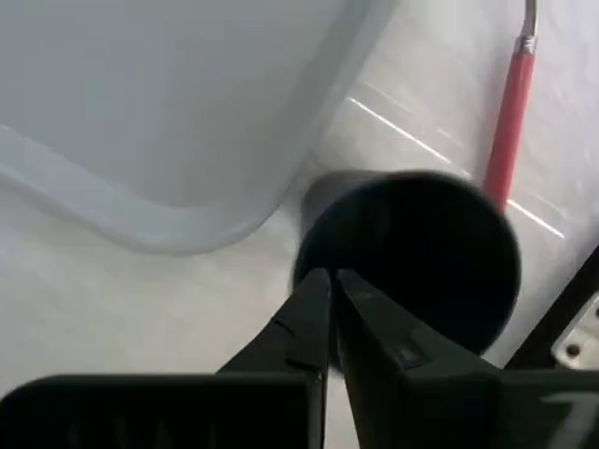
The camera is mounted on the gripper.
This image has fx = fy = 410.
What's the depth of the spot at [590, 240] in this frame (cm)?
23.1cm
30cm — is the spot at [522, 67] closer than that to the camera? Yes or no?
yes
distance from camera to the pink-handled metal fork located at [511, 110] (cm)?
20.7cm
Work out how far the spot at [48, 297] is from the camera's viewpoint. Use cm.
23.4cm
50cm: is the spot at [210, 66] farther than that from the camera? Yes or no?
no
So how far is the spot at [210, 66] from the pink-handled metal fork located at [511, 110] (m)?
0.154m
